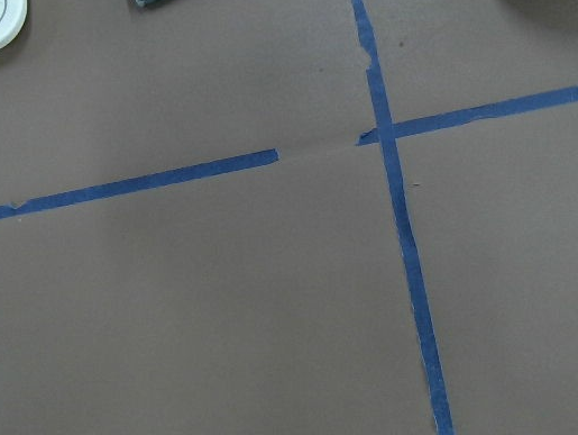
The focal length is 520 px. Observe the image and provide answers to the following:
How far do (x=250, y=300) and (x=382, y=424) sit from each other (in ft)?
0.359

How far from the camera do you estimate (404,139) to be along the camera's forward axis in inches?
13.31

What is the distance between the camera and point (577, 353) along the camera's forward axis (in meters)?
0.306

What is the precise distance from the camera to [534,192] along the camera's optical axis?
32.2 cm

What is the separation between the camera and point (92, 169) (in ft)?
1.200

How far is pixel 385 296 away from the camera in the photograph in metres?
0.325

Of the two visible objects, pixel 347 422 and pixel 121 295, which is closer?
pixel 347 422

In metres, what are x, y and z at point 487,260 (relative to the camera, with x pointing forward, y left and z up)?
(0.320, -0.121, -0.026)

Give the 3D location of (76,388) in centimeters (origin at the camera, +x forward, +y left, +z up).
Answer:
(34.4, 14.2, -11.4)

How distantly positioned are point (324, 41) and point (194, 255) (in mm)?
171

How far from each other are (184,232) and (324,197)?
0.097 m

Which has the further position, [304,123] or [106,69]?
[106,69]

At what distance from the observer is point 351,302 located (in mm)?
327

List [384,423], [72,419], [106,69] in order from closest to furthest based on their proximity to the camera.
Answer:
1. [384,423]
2. [72,419]
3. [106,69]

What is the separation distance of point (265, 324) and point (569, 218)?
7.75 inches

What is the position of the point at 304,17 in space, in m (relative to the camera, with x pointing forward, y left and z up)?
(0.360, -0.011, 0.139)

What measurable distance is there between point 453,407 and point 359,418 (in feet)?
0.184

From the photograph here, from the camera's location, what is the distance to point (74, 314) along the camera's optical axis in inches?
13.85

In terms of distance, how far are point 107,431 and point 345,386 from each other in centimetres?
15.9

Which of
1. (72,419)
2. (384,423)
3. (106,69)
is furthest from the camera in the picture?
(106,69)

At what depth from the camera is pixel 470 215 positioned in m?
0.325

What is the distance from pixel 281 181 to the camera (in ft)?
1.133

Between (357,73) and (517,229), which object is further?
(357,73)
